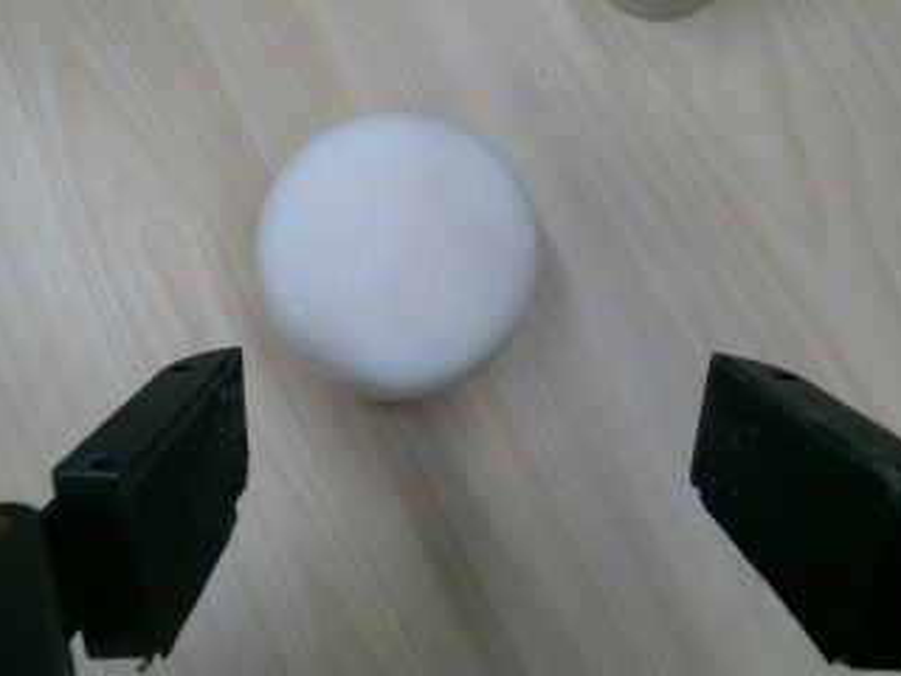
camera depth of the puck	5.3 in.
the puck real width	2.5 in.
